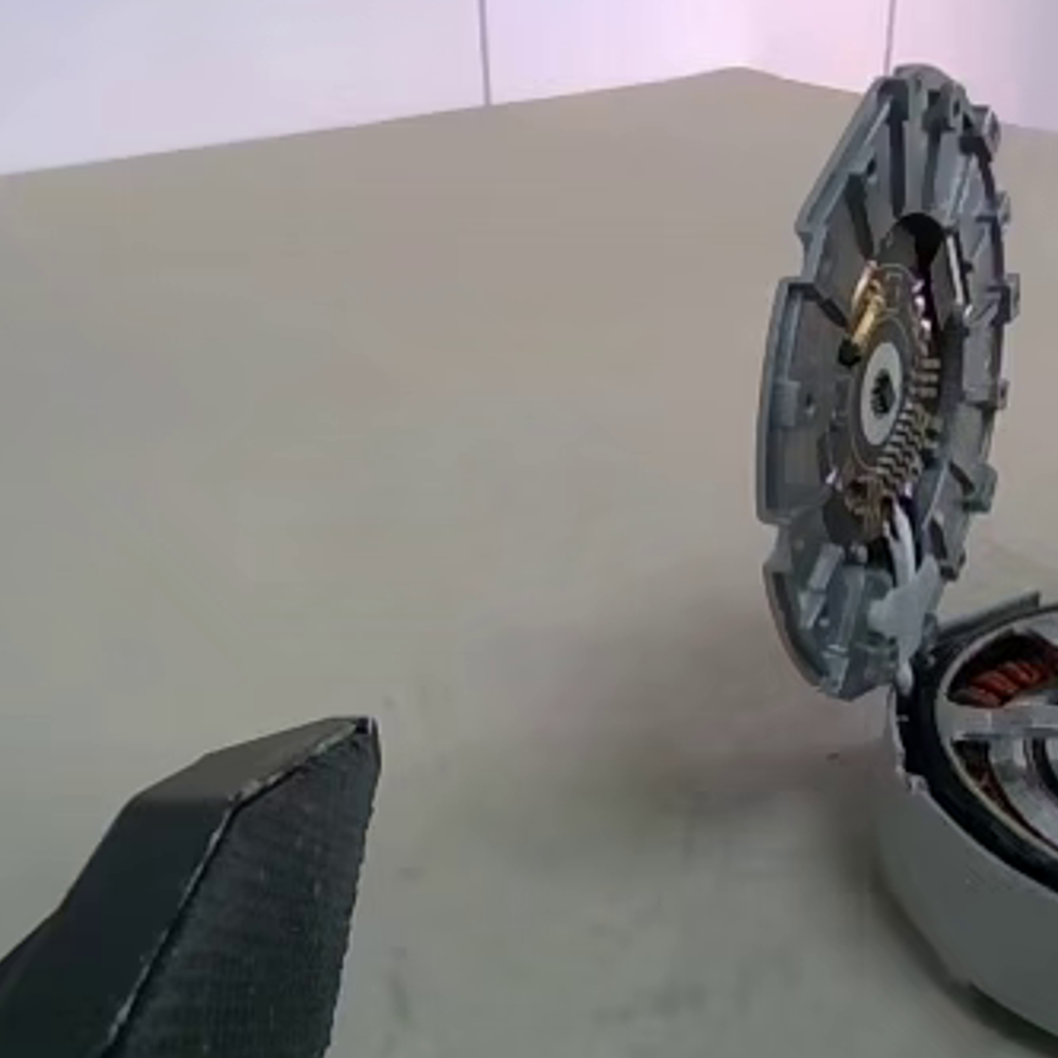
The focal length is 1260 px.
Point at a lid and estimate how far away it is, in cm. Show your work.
Position in the image: (884, 386)
Edges: (845, 698), (923, 67)
Apparent size = √((923 − 845)² + (698 − 67)²) = 636 px
True size ≈ 7.7 cm
Depth = focal length × true size ÷ apparent size = 1260 × 7.7 ÷ 636 = 15.3 cm
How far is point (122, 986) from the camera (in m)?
0.062
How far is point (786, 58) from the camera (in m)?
0.817
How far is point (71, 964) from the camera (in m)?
0.063
